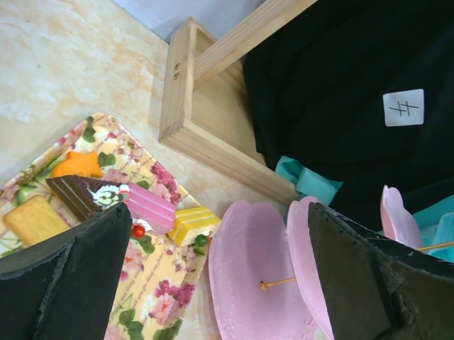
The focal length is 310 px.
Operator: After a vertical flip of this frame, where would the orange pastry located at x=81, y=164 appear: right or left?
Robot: Left
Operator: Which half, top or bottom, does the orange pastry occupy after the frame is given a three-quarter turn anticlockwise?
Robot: Top
